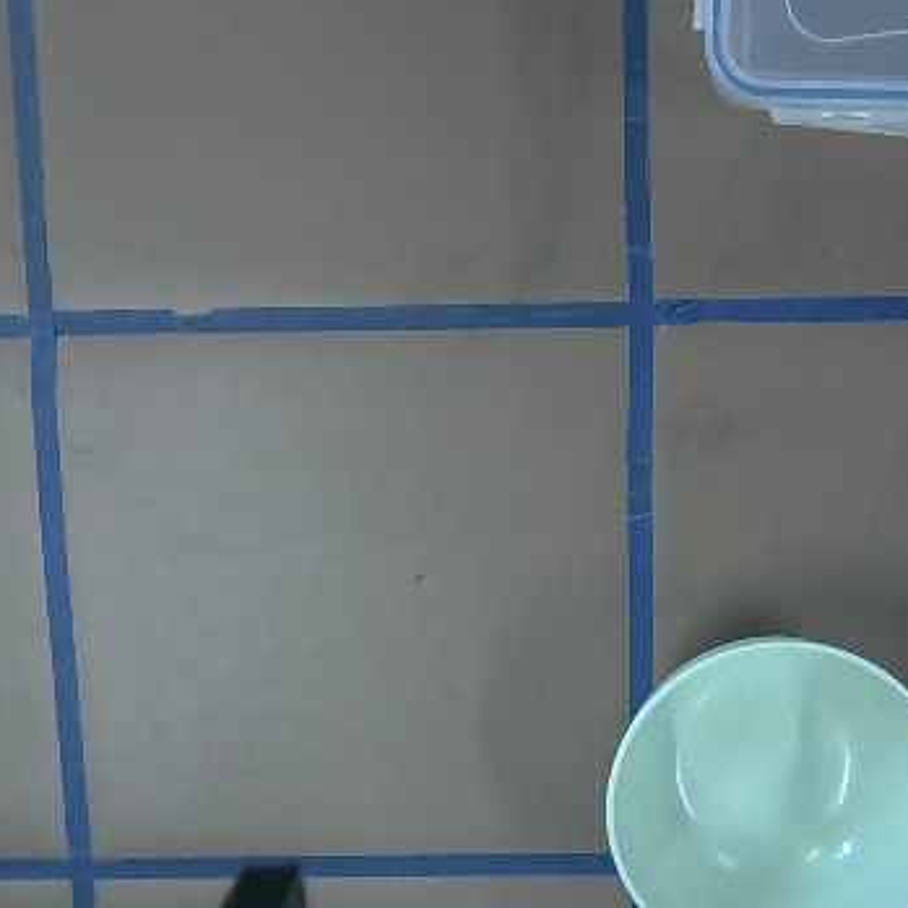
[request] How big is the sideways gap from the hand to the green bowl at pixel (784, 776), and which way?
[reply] Right 75mm
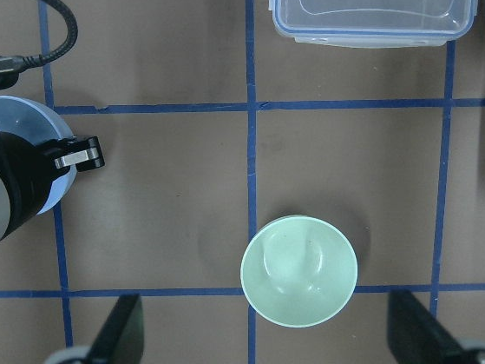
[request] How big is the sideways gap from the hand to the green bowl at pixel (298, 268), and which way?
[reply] Right 72mm
